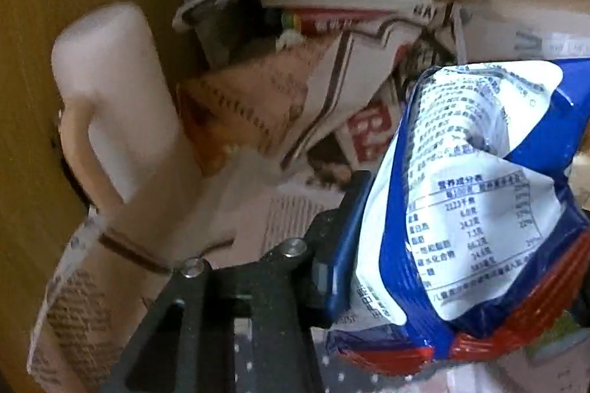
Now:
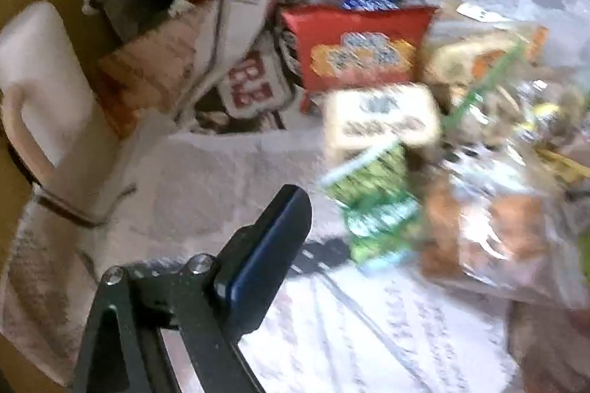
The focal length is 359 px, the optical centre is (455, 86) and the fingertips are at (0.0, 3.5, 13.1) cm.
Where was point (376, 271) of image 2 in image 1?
[549, 354]
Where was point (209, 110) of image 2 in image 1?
[329, 161]
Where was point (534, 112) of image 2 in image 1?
out of view
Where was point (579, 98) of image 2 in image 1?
out of view
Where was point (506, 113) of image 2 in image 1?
out of view
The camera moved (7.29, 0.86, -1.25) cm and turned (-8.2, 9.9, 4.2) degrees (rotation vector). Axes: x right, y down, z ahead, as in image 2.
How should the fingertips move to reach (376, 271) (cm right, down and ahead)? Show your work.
Same point in image 1: (549, 354)
Lens distortion: too large to triangulate
Depth by eye ~ 17.7 cm
Right of the camera ~ -4.4 cm
Down from the camera ~ 10.3 cm
From the fingertips = (right, down, depth) - fingertips = (-4.4, 10.3, 17.7) - (0.0, 3.5, 13.1) = (-4.4, 6.8, 4.6) cm
Between the fingers? no
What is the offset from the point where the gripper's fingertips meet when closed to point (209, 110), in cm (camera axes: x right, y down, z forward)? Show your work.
Same point in image 1: (329, 161)
Lens distortion: too large to triangulate
Depth by eye ~ 24.9 cm
Right of the camera ~ -20.7 cm
Down from the camera ~ 2.0 cm
From the fingertips = (right, down, depth) - fingertips = (-20.7, 2.0, 24.9) - (0.0, 3.5, 13.1) = (-20.7, -1.5, 11.8) cm
Between the fingers? no
